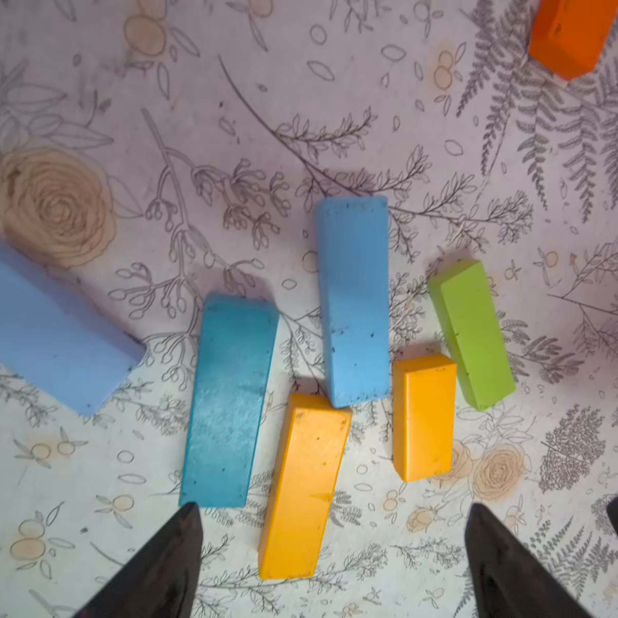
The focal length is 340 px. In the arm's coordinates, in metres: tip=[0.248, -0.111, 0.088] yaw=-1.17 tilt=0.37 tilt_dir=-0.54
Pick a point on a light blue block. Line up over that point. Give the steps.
Light blue block: pixel (351, 220)
Going straight down, the gripper lands at: (293, 401)
Gap right in the picture ≈ 0.025 m
Gap up in the picture ≈ 0.074 m
Picture right, in the arm's axes = (cos(yaw), sin(yaw)) = (cos(-1.17), sin(-1.17)) = (0.390, -0.921)
Picture up, in the arm's axes = (-sin(yaw), cos(yaw)) = (0.921, 0.390)
Move = gap right × picture right + gap up × picture up = 0.025 × (0.390, -0.921) + 0.074 × (0.921, 0.390) = (0.078, 0.006) m
Target = tip + move = (0.248, -0.111) + (0.078, 0.006) = (0.326, -0.105) m
Distance to move = √(0.078² + 0.006²) = 0.078 m
Lined up to begin with (within 0.02 m)? 0.078 ≥ 0.02, so no
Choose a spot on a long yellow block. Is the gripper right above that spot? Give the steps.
Long yellow block: pixel (316, 426)
Going straight down, the gripper lands at: (293, 401)
Gap right in the picture ≈ 0.010 m
Gap up in the picture ≈ -0.012 m
Picture right, in the arm's axes = (cos(yaw), sin(yaw)) = (cos(-1.17), sin(-1.17)) = (0.390, -0.921)
Picture up, in the arm's axes = (-sin(yaw), cos(yaw)) = (0.921, 0.390)
Move = gap right × picture right + gap up × picture up = 0.010 × (0.390, -0.921) + (-0.012) × (0.921, 0.390) = (-0.007, -0.014) m
Target = tip + move = (0.248, -0.111) + (-0.007, -0.014) = (0.241, -0.125) m
Distance to move = √((-0.007)² + (-0.014)²) = 0.016 m
Lined up (within 0.02 m)? 0.016 < 0.02, so yes
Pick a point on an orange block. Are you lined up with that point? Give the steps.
Orange block: pixel (571, 29)
Going straight down, the gripper lands at: (293, 401)
Gap right in the picture ≈ 0.119 m
Gap up in the picture ≈ 0.146 m
Picture right, in the arm's axes = (cos(yaw), sin(yaw)) = (cos(-1.17), sin(-1.17)) = (0.390, -0.921)
Picture up, in the arm's axes = (-sin(yaw), cos(yaw)) = (0.921, 0.390)
Move = gap right × picture right + gap up × picture up = 0.119 × (0.390, -0.921) + 0.146 × (0.921, 0.390) = (0.181, -0.053) m
Target = tip + move = (0.248, -0.111) + (0.181, -0.053) = (0.429, -0.164) m
Distance to move = √(0.181² + (-0.053)²) = 0.189 m
Lined up (within 0.02 m)? 0.189 ≥ 0.02, so no
